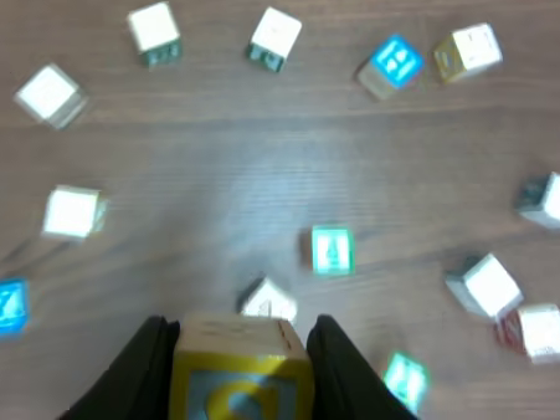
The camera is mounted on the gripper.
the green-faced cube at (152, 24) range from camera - 29.8 cm
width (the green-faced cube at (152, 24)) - 3.1 cm
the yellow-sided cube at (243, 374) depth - 7.6 cm
